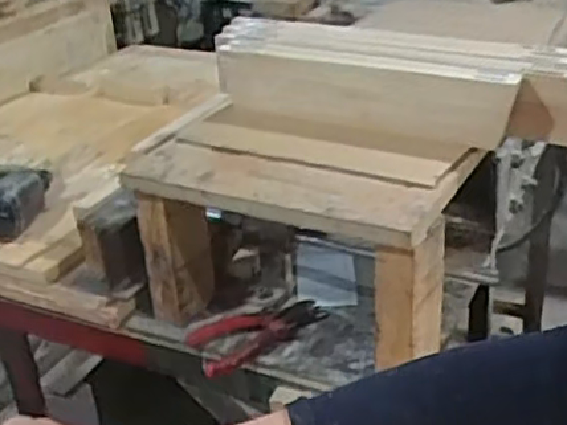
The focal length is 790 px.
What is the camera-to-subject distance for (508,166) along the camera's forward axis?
1047 millimetres

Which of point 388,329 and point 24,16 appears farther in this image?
point 24,16

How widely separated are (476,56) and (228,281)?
0.436m

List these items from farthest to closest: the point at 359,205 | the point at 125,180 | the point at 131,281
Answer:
the point at 131,281 > the point at 125,180 > the point at 359,205

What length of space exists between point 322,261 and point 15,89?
90.7cm

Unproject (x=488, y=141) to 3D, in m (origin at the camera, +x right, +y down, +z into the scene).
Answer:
(0.234, -0.082, 0.893)

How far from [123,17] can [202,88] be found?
1.095m

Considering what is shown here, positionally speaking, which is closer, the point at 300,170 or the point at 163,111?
the point at 300,170

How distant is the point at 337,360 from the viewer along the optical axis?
0.901 m

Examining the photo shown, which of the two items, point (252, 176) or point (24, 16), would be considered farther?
point (24, 16)

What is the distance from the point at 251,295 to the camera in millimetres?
1004

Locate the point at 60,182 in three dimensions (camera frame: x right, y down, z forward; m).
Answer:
(-0.328, -0.045, 1.188)

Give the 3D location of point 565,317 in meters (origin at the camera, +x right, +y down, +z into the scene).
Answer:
(0.895, 0.333, 2.470)

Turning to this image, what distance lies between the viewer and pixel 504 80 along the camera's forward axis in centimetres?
87.5

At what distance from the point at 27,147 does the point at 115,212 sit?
500mm

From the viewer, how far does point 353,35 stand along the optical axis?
1.027 meters

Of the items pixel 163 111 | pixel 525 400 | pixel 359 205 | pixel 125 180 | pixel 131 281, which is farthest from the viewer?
pixel 163 111

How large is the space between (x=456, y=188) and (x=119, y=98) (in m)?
0.892

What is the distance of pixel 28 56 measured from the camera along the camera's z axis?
158.6cm

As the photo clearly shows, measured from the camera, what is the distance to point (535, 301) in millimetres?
2267

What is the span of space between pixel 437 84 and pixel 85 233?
1.493ft

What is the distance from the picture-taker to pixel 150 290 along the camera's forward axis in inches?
38.63

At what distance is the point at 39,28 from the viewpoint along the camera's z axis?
173.6 cm
